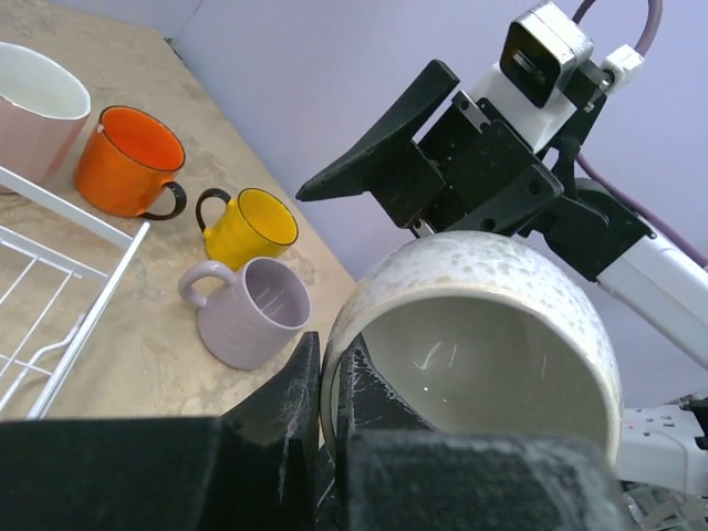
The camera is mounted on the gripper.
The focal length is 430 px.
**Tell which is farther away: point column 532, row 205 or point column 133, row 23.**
The farther one is point column 133, row 23.

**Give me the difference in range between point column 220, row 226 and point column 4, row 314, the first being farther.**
Approximately 17.7 cm.

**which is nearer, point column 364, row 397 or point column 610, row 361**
Point column 364, row 397 is in front.

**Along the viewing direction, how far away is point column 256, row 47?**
Close to 75.5 cm.

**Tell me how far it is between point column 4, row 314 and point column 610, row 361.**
Close to 41.6 cm.

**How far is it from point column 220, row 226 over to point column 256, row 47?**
My estimate is 41.7 cm.

